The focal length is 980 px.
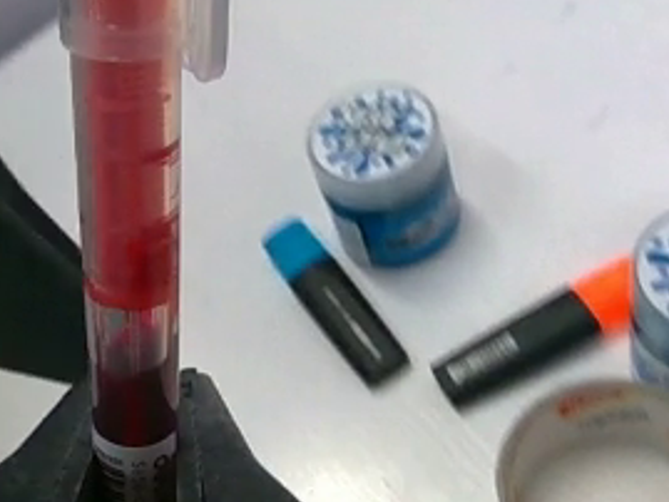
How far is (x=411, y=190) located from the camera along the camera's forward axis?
1.530 feet

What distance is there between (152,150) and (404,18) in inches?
21.85

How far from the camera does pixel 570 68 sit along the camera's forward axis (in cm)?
56.5

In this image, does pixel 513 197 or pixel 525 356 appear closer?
pixel 525 356

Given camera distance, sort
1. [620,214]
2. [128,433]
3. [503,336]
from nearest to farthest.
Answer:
[128,433], [503,336], [620,214]

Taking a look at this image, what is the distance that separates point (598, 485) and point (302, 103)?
0.942 feet

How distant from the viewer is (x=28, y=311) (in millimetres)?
177

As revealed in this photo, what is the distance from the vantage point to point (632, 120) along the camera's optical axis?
1.746 feet

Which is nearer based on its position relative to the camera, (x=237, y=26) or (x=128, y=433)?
(x=128, y=433)

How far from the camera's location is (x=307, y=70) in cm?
61.4

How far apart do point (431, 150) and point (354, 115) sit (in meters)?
0.045

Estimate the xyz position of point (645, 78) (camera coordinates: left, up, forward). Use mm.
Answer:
(-162, 91, 547)

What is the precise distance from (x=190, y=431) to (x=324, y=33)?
544 mm

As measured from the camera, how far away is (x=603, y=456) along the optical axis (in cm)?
42.8

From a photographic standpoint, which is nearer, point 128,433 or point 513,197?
point 128,433

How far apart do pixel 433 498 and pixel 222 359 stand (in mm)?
131

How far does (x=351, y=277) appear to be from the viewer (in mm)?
513

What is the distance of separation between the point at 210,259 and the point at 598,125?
21.6 centimetres

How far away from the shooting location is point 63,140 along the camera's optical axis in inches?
24.91

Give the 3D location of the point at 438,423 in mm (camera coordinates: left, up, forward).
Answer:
(-46, -79, 454)

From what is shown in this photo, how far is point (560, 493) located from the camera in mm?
422

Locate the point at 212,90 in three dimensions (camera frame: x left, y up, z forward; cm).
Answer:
(7.9, 10.3, 62.6)

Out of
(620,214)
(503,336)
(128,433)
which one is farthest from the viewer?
(620,214)
